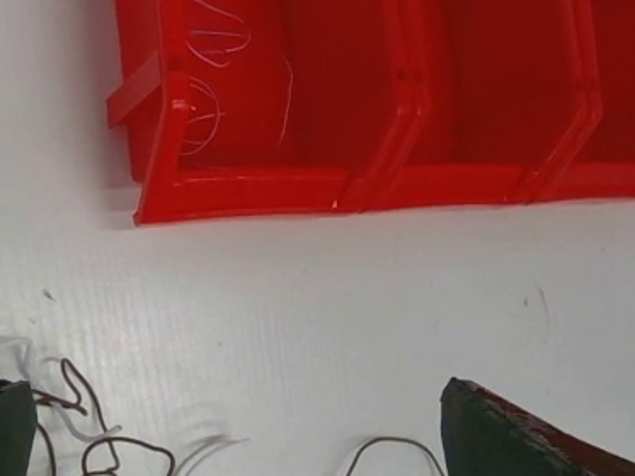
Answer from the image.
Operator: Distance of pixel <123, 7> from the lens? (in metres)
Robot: Somewhere near 0.341 m.
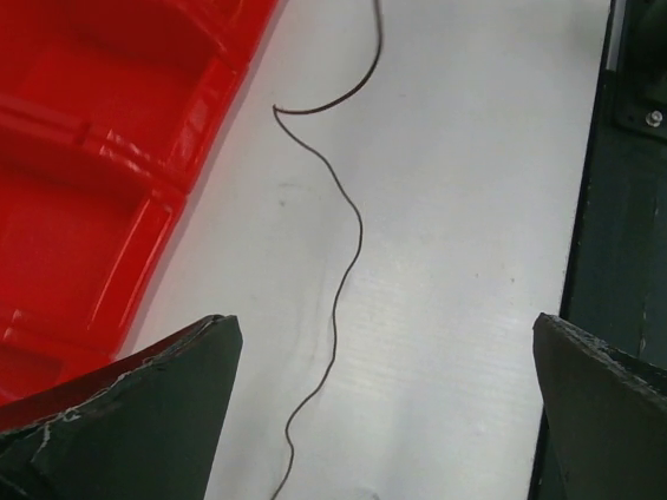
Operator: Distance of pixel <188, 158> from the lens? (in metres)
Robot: Somewhere near 0.378 m.
